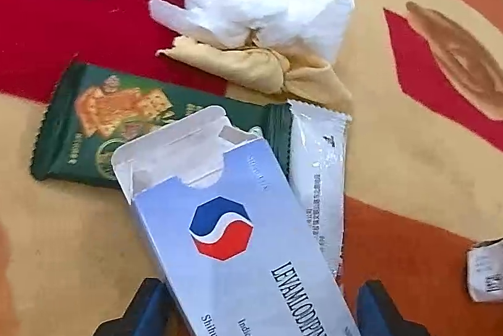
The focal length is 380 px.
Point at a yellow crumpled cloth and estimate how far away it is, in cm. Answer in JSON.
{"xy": [267, 65], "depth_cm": 15.4}
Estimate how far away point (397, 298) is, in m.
0.153
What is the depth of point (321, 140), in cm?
15.7
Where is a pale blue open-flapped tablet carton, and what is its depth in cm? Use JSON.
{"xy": [260, 287], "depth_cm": 10.4}
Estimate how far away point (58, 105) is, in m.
0.119
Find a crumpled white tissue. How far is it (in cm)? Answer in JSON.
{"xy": [260, 5], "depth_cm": 13.9}
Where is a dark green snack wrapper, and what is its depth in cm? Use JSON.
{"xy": [94, 130], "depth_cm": 12.1}
